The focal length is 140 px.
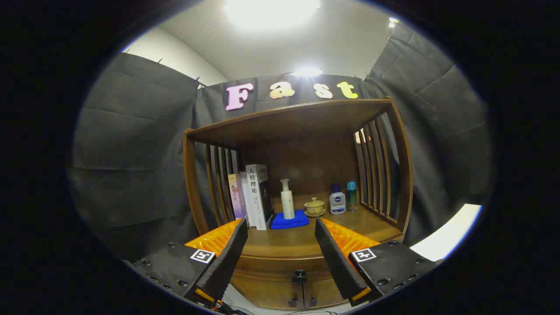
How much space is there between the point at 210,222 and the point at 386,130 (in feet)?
5.24

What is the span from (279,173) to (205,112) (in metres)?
1.01

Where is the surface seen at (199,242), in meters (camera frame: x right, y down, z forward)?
(-0.064, 0.070, 0.080)

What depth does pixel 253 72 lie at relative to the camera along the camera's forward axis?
7.150 ft

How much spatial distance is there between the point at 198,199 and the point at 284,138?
0.40 meters

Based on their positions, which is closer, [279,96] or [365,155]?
[365,155]

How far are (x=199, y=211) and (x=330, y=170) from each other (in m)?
0.52

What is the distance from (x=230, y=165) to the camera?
552mm

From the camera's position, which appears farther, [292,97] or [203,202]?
[292,97]

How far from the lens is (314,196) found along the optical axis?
1.944ft

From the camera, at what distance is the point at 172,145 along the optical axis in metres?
0.76

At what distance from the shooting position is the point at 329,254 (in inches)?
3.37

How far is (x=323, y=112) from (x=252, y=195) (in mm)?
357

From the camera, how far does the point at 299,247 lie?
303mm

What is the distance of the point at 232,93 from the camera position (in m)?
1.19

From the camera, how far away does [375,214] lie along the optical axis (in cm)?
39.9

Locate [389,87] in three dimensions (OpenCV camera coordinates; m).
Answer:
(1.081, -0.882, 0.939)

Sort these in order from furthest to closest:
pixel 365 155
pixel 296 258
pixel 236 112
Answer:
pixel 236 112 → pixel 365 155 → pixel 296 258

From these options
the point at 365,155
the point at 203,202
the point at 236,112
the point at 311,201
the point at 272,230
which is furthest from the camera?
the point at 236,112

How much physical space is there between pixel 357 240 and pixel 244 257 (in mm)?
314

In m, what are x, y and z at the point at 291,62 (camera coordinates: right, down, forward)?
(0.155, -2.086, 1.953)

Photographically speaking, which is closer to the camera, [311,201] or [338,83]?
[311,201]

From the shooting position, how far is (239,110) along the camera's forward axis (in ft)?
3.91
